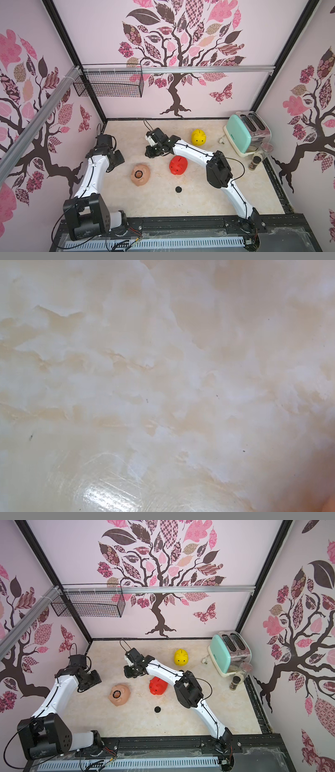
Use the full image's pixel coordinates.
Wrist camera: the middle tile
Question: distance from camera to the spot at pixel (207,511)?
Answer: 0.218 m

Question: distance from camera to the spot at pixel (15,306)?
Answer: 0.212 m

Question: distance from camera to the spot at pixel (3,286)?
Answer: 0.211 m

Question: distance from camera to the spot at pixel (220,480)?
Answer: 0.215 m

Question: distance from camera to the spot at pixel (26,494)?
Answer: 0.225 m

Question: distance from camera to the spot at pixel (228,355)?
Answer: 0.205 m

